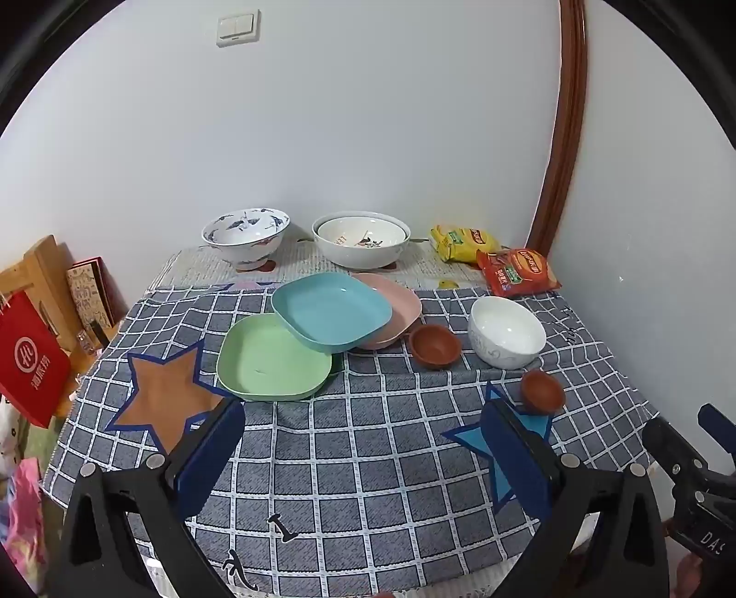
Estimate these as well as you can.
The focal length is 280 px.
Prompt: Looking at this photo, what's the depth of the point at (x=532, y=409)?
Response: That's 29.8 centimeters.

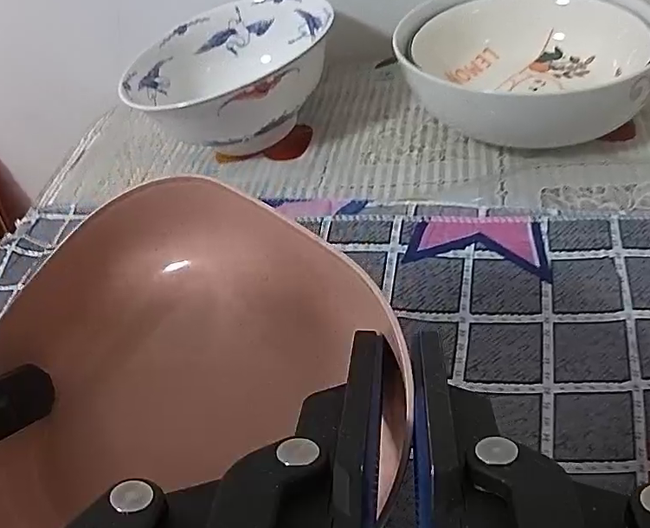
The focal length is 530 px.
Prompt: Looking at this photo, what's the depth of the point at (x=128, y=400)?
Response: That's 15.4 centimeters.

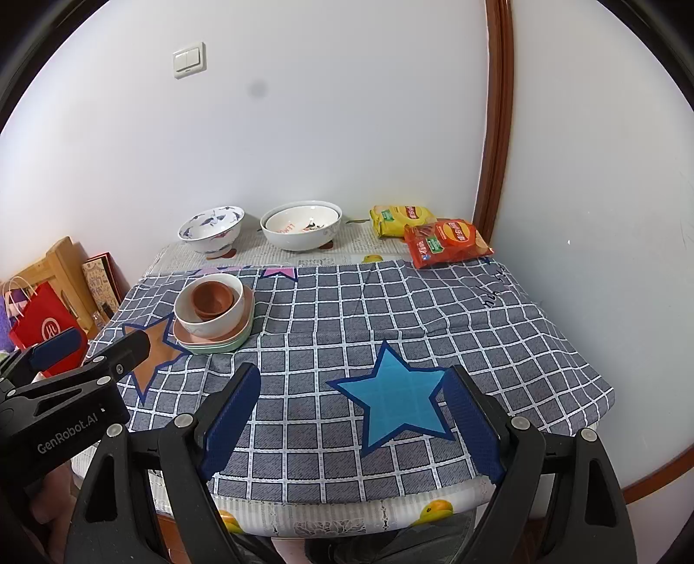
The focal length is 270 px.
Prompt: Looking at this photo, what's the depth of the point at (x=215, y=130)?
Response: That's 52.8 centimeters.

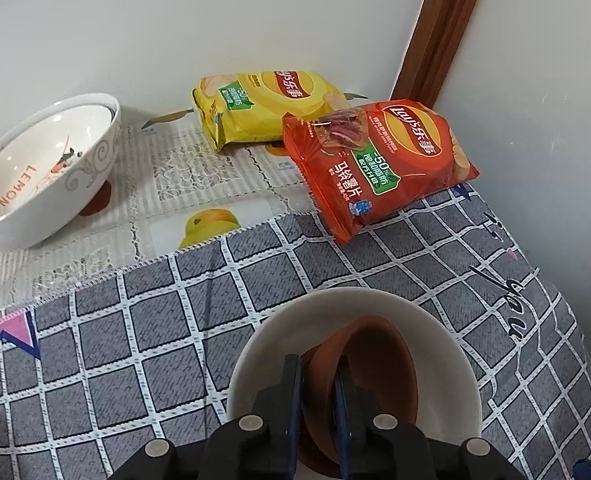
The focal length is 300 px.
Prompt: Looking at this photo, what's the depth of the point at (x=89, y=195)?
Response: That's 20.7 centimeters.

